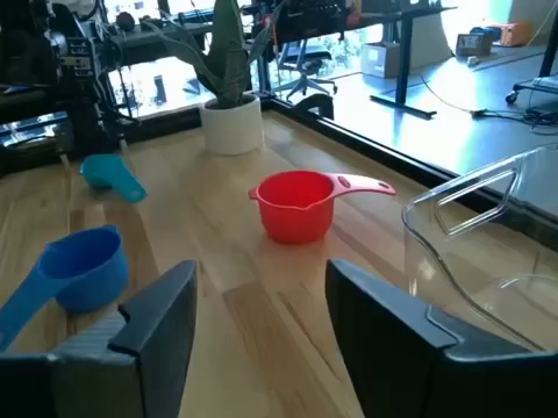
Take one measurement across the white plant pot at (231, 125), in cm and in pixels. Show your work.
Real span ≈ 9.5 cm
Edge pixels: (203, 130), (262, 121)
Span in pixels = √((262 - 203)² + (130 - 121)²) = 60 px
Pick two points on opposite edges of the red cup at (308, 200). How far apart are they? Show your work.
Real span ≈ 11.1 cm
Edge pixels: (262, 223), (358, 176)
Span in pixels = √((358 - 262)² + (223 - 176)²) = 107 px
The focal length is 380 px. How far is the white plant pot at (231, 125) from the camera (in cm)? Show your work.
Distance = focal length · real span / span in pixels = 380 · 9.5 / 60 = 60.2 cm
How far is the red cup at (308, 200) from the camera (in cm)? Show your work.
Distance = focal length · real span / span in pixels = 380 · 11.1 / 107 = 39.4 cm
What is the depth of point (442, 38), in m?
4.093
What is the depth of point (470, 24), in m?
4.145
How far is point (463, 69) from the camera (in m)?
3.999
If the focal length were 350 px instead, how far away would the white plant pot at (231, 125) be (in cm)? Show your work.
Distance = focal length · real span / span in pixels = 350 · 9.5 / 60 = 55.4 cm
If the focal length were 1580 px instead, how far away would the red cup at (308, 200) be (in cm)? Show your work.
Distance = focal length · real span / span in pixels = 1580 · 11.1 / 107 = 163.9 cm
